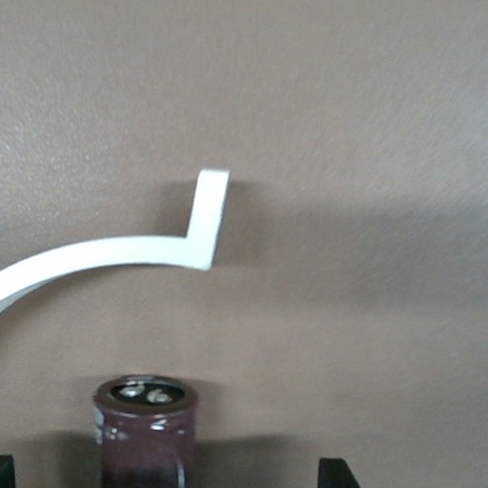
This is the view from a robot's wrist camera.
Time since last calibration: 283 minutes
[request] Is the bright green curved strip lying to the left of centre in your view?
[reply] The curved strip there is white, not green.
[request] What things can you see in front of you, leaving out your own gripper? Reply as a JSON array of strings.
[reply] ["curved white strip with an angled end", "dark maroon cylinder with two metal terminals on top", "brownish-grey surface"]
[request] Is the gap between the fingertips and the capacitor located at (144, 487) smaller than 1 centimetre?
[reply] No.
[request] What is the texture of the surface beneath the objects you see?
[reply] Finely grained, slightly pebbled
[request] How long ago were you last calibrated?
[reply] 283 minutes ago
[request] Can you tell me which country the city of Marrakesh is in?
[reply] Morocco
